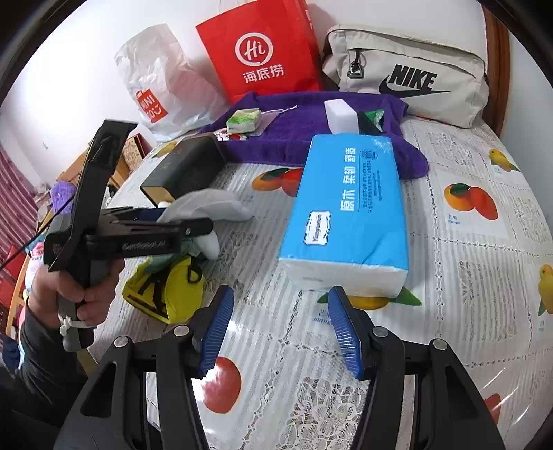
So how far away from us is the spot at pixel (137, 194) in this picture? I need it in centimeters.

Estimated at 38.5 cm.

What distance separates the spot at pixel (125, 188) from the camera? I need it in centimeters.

That's 42.8 cm.

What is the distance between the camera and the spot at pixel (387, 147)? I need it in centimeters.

The camera is 17.6 cm from the spot at pixel (387, 147).

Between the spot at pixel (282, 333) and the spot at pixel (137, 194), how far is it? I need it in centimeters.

Roughly 42.4 cm.

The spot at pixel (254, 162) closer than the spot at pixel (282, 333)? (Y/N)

N

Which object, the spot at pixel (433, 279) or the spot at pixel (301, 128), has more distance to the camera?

The spot at pixel (301, 128) is the more distant one.

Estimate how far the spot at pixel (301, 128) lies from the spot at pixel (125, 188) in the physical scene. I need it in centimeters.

44.4 cm

